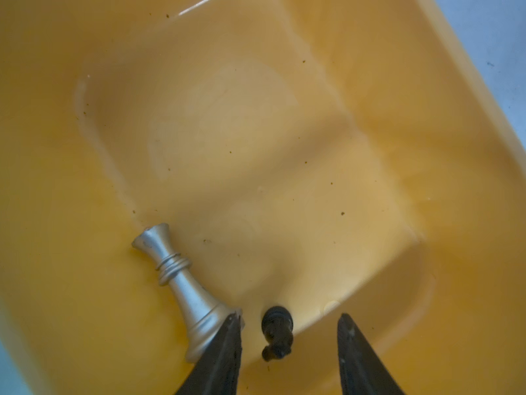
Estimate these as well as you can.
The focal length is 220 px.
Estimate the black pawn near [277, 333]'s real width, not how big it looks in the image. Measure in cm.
Around 1.5 centimeters, I'd say.
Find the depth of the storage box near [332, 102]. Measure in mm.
It's roughly 129 millimeters from the lens.
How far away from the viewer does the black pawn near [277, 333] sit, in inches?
The black pawn near [277, 333] sits about 4.3 inches away.
